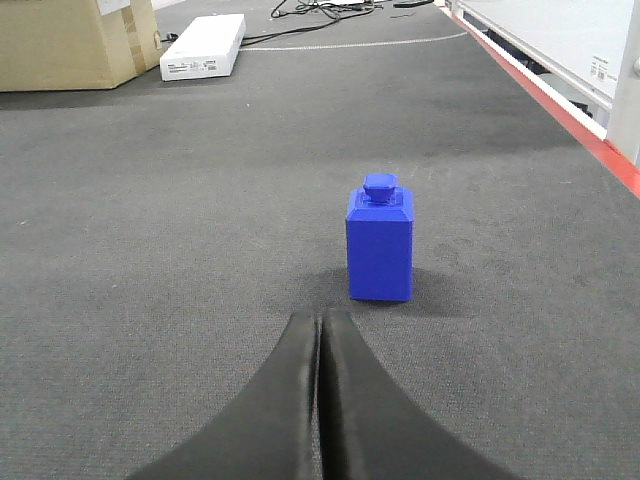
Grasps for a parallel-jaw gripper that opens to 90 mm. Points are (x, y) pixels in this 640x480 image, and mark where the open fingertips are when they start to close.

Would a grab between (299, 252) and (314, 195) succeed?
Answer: No

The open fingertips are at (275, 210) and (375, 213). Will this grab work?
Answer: No

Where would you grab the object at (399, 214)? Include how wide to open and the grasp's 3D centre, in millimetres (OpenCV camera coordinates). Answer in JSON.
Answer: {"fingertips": [[334, 217], [429, 220]], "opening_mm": 68, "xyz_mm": [44, -3, 354]}

